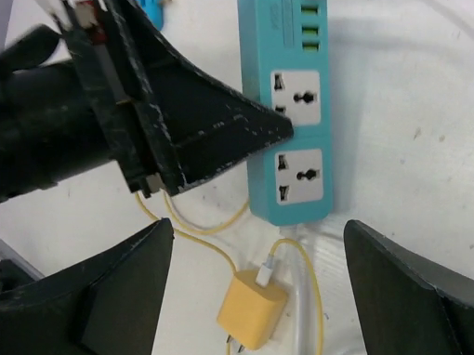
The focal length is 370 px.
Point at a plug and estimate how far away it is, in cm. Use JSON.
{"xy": [252, 307], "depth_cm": 25.7}
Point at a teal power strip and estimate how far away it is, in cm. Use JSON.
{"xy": [283, 26], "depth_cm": 20.1}
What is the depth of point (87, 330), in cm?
7.8
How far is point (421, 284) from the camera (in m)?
0.081
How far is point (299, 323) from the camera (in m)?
0.263
